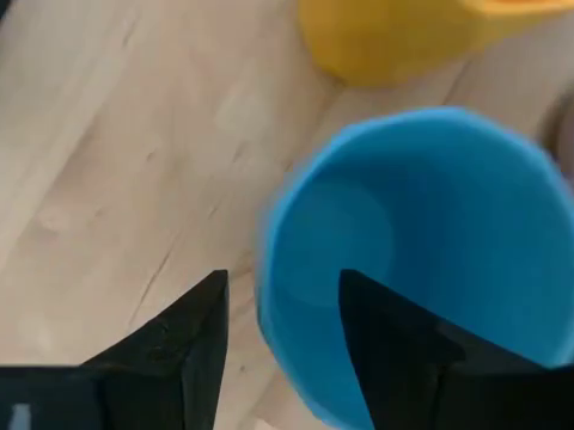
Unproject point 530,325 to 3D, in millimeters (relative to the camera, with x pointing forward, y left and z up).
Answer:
(115, -69, -31)

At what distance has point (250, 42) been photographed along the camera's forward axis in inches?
7.26

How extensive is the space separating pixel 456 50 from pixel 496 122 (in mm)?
97

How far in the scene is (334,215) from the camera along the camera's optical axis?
0.183 meters

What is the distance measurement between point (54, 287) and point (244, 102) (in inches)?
4.96

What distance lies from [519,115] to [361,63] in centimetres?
10.3

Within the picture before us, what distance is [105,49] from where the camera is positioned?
6.73 inches

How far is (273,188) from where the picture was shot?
189 mm

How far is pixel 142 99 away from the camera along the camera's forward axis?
0.176m

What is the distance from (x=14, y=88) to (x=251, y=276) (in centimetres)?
14.0

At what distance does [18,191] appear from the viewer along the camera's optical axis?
166 mm

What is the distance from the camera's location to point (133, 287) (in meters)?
0.178

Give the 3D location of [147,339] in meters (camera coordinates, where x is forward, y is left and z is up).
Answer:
(0.064, 0.024, -0.021)

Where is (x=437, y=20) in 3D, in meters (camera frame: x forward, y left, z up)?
(0.112, -0.042, 0.055)

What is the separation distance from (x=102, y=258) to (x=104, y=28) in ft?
0.352

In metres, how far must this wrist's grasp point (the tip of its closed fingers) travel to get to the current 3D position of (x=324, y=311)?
0.080

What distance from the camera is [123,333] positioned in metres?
0.178

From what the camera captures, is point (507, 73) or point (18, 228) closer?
point (18, 228)

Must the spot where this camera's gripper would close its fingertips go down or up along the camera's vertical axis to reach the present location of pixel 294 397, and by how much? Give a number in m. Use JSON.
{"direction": "down", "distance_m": 0.074}

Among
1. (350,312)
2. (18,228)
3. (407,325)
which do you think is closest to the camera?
(407,325)

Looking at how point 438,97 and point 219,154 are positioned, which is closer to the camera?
point 219,154

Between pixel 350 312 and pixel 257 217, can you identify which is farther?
pixel 257 217

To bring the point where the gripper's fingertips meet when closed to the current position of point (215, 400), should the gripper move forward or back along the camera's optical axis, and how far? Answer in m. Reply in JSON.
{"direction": "back", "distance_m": 0.025}

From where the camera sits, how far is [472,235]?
0.137 metres

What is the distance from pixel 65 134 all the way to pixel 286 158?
10.4cm

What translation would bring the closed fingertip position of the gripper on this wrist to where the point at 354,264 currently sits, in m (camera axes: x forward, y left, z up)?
(0.077, -0.031, -0.004)

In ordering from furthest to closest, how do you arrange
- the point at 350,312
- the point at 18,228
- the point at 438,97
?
the point at 438,97 → the point at 18,228 → the point at 350,312
